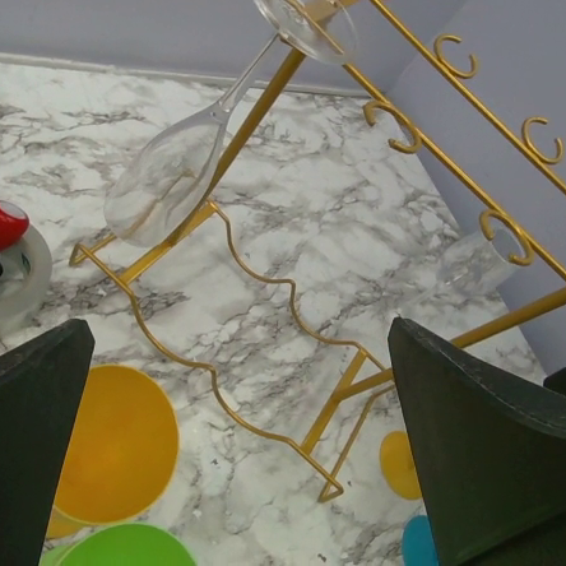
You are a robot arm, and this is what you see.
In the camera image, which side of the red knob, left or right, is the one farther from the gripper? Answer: left
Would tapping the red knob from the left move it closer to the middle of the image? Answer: yes
